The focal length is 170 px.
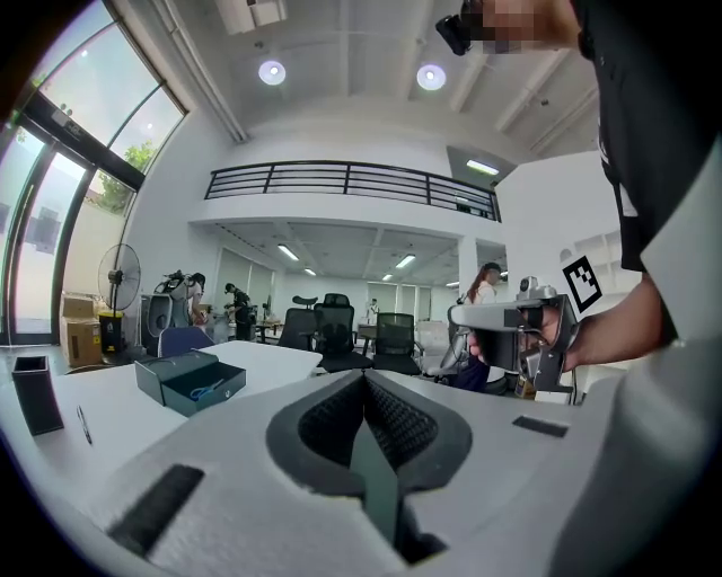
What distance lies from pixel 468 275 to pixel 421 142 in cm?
333.2

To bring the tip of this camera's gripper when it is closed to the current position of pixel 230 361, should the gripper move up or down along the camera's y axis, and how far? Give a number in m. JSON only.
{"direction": "down", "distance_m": 0.289}

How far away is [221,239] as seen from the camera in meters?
3.664

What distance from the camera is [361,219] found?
2.700 metres

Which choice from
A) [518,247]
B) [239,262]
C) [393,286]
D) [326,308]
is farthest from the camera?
[393,286]

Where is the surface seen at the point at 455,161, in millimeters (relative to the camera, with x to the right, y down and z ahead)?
(2547, -3426, 3683)

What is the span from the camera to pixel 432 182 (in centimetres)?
302.5

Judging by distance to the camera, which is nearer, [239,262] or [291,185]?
[291,185]

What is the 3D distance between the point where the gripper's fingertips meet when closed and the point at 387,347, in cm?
214.7

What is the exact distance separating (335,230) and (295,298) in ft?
6.568

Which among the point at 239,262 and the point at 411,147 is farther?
the point at 239,262

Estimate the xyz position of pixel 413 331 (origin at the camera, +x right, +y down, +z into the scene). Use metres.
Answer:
(0.678, 0.598, 2.148)

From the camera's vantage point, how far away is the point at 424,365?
1749 millimetres

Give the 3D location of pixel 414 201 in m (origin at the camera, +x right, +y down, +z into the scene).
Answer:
(1.019, -1.661, 3.014)

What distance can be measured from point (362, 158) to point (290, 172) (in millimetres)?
1536

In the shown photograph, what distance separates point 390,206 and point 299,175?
1.960 m

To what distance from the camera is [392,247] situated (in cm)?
437.9

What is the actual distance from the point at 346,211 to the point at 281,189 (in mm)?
1497

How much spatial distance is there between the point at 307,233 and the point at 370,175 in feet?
6.397

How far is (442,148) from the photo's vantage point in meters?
3.257

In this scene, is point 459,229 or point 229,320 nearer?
point 459,229

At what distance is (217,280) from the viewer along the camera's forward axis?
3.690 metres

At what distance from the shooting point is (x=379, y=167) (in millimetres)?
2954

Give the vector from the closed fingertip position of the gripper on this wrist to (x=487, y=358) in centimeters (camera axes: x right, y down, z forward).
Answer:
(16.4, 4.6, 8.1)

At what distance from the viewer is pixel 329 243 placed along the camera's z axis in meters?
4.401

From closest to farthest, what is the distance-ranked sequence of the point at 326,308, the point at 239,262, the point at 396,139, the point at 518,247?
the point at 326,308 → the point at 518,247 → the point at 396,139 → the point at 239,262

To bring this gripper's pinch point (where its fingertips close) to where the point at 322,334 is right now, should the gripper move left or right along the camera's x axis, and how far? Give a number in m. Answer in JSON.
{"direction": "left", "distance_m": 0.473}
